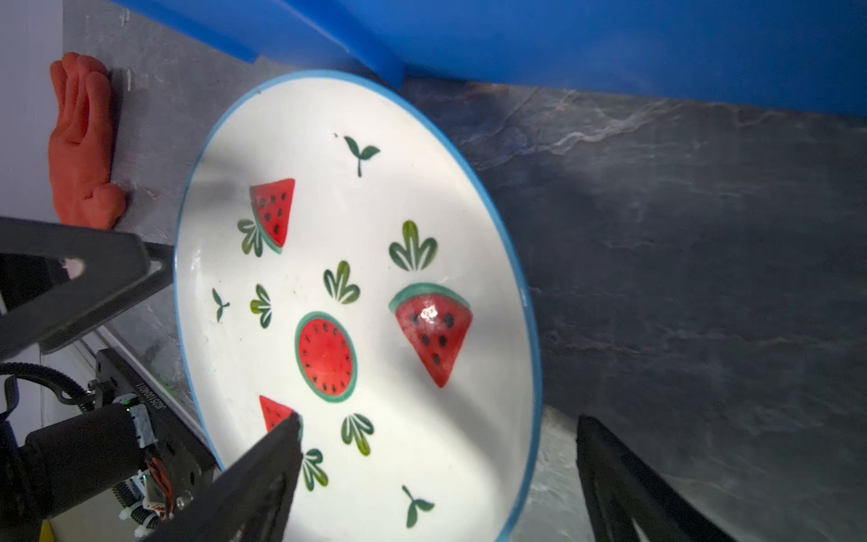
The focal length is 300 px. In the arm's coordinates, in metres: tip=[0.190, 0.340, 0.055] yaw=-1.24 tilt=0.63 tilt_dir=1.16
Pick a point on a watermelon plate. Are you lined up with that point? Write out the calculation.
Watermelon plate: at (357, 225)
Going straight down, the gripper lands at: (458, 406)
Error right in the picture ≈ -0.044 m
Error up in the picture ≈ 0.062 m
Picture right, in the arm's axes = (cos(yaw), sin(yaw)) = (cos(-1.24), sin(-1.24)) = (0.325, -0.946)
Picture up, in the arm's axes = (-sin(yaw), cos(yaw)) = (0.946, 0.325)
Move = error right × picture right + error up × picture up = -0.044 × (0.325, -0.946) + 0.062 × (0.946, 0.325) = (0.044, 0.062) m
New position = tip + move = (0.190, 0.340) + (0.044, 0.062) = (0.234, 0.402) m
Length of the move = √(0.044² + 0.062²) = 0.076 m
Lined up (within 0.02 m)? 0.076 ≥ 0.02, so no
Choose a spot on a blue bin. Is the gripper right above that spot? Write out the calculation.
Blue bin: at (610, 42)
Going straight down, the gripper lands at: (458, 406)
Error right in the picture ≈ 0.045 m
Error up in the picture ≈ 0.100 m
Picture right, in the arm's axes = (cos(yaw), sin(yaw)) = (cos(-1.24), sin(-1.24)) = (0.325, -0.946)
Picture up, in the arm's axes = (-sin(yaw), cos(yaw)) = (0.946, 0.325)
Move = error right × picture right + error up × picture up = 0.045 × (0.325, -0.946) + 0.100 × (0.946, 0.325) = (0.109, -0.010) m
New position = tip + move = (0.190, 0.340) + (0.109, -0.010) = (0.299, 0.330) m
Length of the move = √(0.109² + (-0.010)²) = 0.109 m
Lined up (within 0.02 m)? 0.109 ≥ 0.02, so no
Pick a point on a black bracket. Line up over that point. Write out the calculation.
Black bracket: at (157, 416)
Going straight down, the gripper lands at: (458, 406)
Error right in the picture ≈ -0.286 m
Error up in the picture ≈ -0.082 m
Picture right, in the arm's axes = (cos(yaw), sin(yaw)) = (cos(-1.24), sin(-1.24)) = (0.325, -0.946)
Picture up, in the arm's axes = (-sin(yaw), cos(yaw)) = (0.946, 0.325)
Move = error right × picture right + error up × picture up = -0.286 × (0.325, -0.946) + (-0.082) × (0.946, 0.325) = (-0.171, 0.244) m
New position = tip + move = (0.190, 0.340) + (-0.171, 0.244) = (0.019, 0.584) m
Length of the move = √((-0.171)² + 0.244²) = 0.298 m
Lined up already (within 0.02 m)? 0.298 ≥ 0.02, so no
